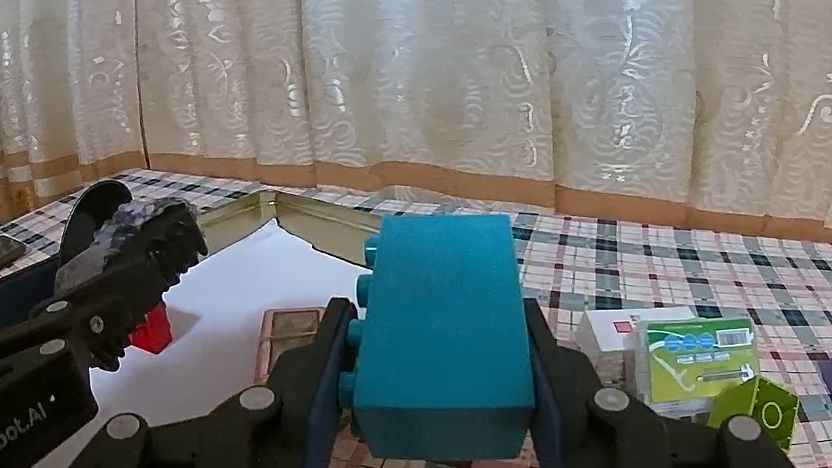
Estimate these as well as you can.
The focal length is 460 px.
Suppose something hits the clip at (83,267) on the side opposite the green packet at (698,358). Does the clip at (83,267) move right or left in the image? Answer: Right
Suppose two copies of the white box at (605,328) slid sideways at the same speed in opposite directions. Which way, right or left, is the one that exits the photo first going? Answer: Right
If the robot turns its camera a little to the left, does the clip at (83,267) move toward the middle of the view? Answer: Yes
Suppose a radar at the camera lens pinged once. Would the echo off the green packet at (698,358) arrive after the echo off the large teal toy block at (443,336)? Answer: Yes
